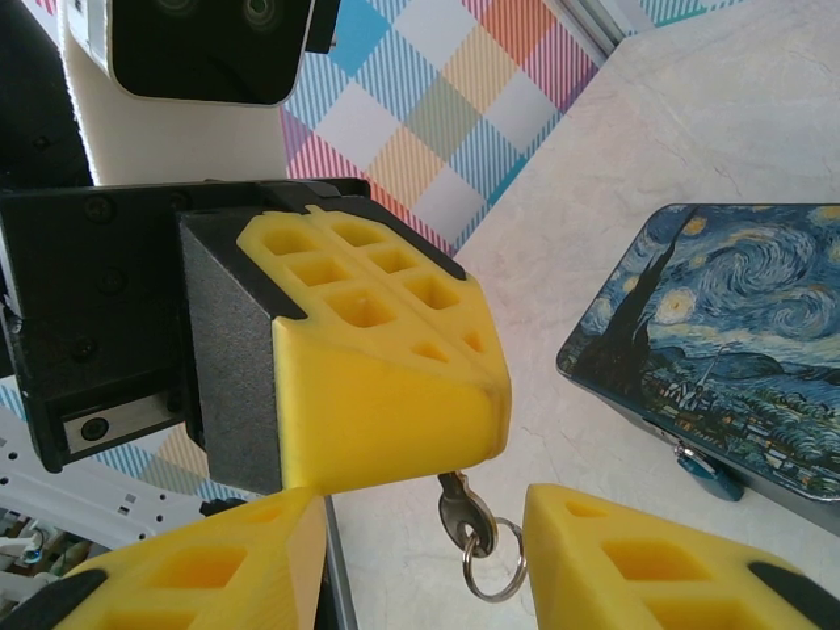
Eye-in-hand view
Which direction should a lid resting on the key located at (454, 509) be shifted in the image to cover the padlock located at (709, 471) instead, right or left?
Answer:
right
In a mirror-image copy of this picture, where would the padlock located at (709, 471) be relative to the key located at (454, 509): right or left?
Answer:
left
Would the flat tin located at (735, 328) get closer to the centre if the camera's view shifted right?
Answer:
yes
